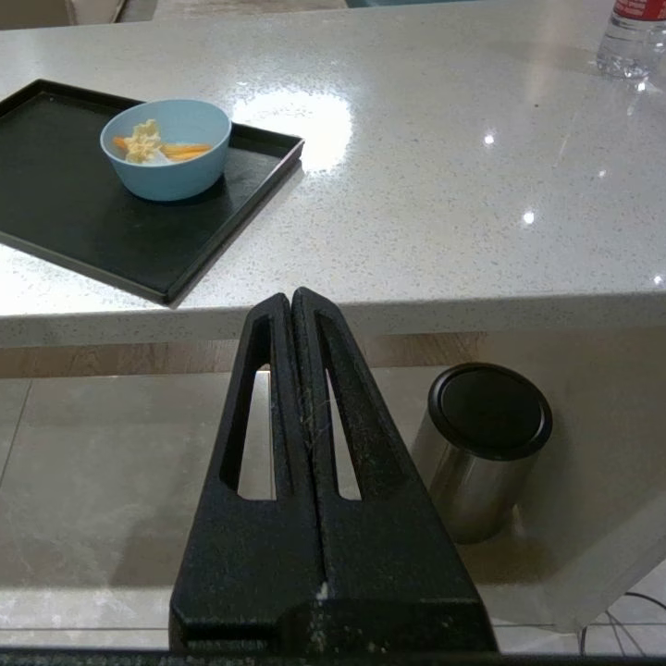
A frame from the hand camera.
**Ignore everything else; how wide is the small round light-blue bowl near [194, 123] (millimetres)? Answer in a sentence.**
Side to side, the width of the small round light-blue bowl near [194, 123] is about 113 mm.

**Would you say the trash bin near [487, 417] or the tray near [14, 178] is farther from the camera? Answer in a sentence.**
Comparing the tray near [14, 178] and the trash bin near [487, 417], the more distant object is the trash bin.

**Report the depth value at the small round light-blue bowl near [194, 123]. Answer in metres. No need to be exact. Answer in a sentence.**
In this image, the depth of the small round light-blue bowl near [194, 123] is roughly 0.57 m.

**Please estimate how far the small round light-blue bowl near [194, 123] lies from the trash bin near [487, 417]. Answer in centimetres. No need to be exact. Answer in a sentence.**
Between the small round light-blue bowl near [194, 123] and the trash bin near [487, 417], the distance is 71 cm.

